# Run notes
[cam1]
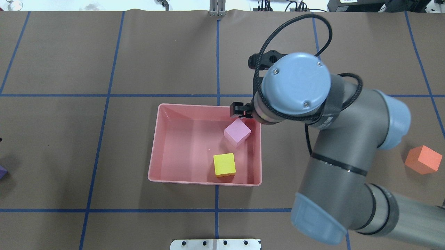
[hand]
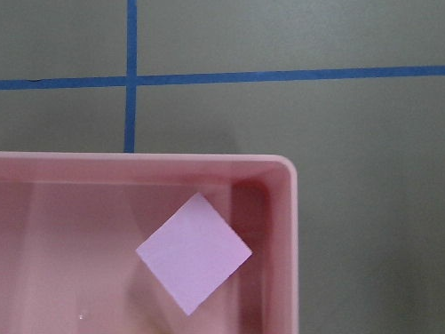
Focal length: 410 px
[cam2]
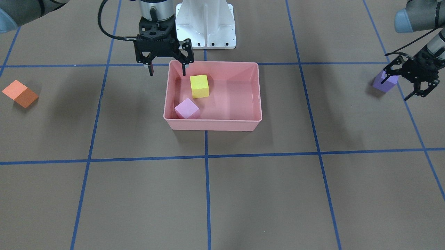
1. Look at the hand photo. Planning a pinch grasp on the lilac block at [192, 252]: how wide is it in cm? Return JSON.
{"answer_cm": 6.4}
